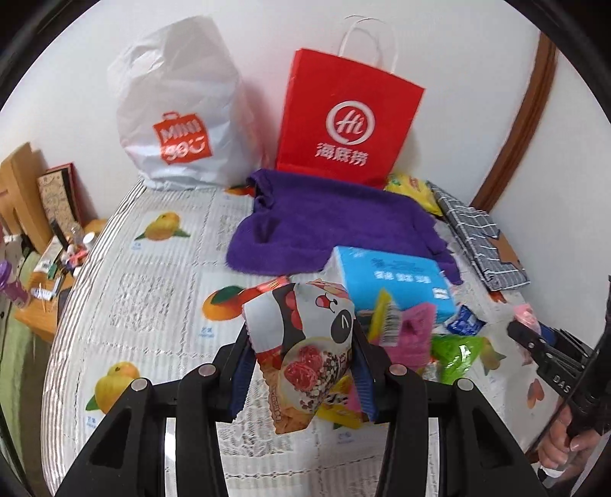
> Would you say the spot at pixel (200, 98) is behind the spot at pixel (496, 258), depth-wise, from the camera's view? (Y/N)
N
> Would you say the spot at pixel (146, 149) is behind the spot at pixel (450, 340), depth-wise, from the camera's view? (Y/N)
Y
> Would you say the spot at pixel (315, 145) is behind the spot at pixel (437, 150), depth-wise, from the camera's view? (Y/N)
N
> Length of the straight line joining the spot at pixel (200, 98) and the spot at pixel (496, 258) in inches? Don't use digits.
twenty-seven inches
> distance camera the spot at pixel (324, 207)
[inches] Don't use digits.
sixteen inches
